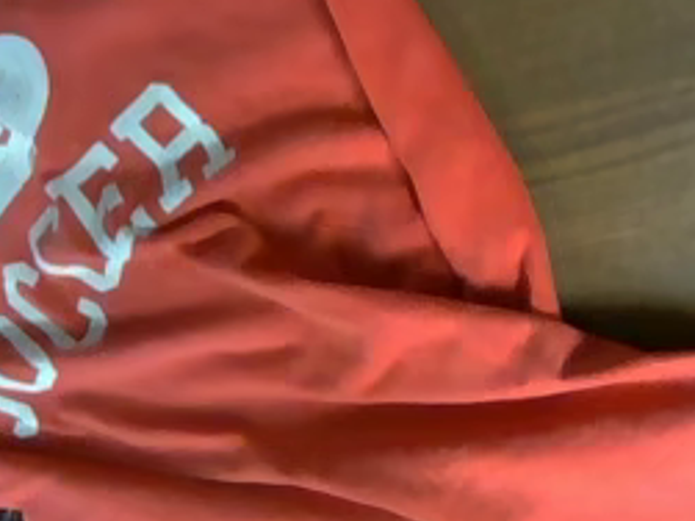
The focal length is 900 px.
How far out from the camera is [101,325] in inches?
16.06

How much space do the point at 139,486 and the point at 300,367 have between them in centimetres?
9.9

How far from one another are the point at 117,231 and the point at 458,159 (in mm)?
148

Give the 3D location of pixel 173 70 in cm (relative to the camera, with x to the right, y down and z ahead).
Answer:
(-6.8, -7.6, 36.6)

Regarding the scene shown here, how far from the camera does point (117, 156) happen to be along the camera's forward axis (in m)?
0.381

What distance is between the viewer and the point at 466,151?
0.336m

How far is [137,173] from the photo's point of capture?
38.1cm

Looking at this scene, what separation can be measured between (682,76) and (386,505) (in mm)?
207

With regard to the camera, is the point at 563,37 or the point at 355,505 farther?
the point at 355,505

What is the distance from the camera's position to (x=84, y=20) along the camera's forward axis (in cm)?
36.9

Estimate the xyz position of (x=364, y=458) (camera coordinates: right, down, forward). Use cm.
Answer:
(0.8, 8.1, 37.5)

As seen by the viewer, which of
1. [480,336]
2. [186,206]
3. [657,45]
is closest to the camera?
[657,45]

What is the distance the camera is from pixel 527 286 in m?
0.344

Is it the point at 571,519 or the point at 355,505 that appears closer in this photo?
the point at 571,519

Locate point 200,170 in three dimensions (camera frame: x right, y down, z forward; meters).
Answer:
(-0.058, -0.037, 0.374)

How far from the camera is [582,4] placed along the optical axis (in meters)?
0.317

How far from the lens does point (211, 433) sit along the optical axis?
1.333ft

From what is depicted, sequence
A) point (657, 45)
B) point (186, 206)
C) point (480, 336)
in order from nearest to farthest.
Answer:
1. point (657, 45)
2. point (480, 336)
3. point (186, 206)

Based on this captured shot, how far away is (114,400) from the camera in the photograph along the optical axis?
41.9 centimetres

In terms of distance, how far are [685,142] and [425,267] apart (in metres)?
0.112

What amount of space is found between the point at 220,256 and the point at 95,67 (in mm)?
91

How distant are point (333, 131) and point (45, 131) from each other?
12.4 cm
